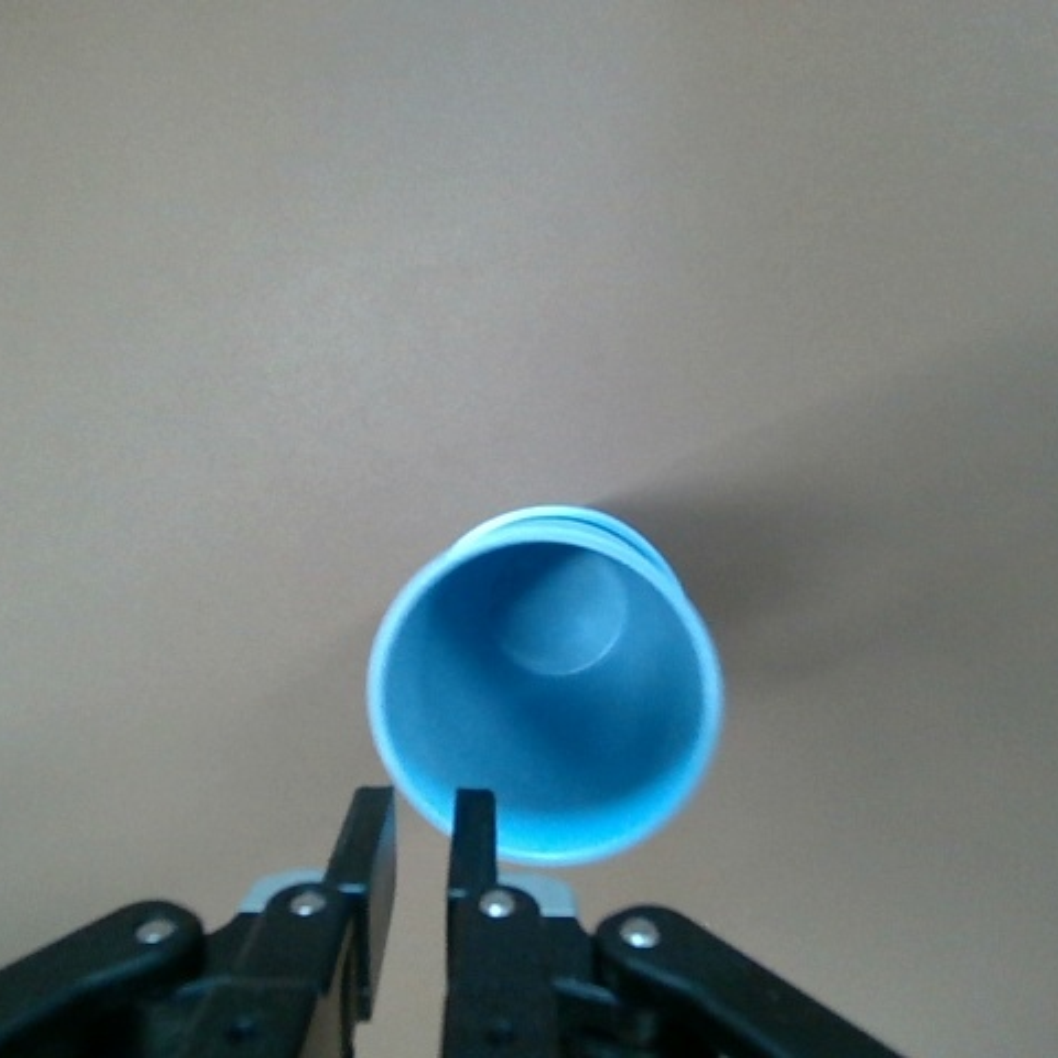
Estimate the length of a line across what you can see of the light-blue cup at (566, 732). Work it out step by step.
Physical size ≈ 10.0 cm
Edges: (455, 542), (632, 845)
Apparent size = √((632 − 455)² + (845 − 542)²) = 351 px
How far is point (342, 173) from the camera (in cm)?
33.4
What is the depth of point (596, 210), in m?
0.324
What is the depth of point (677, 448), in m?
0.332
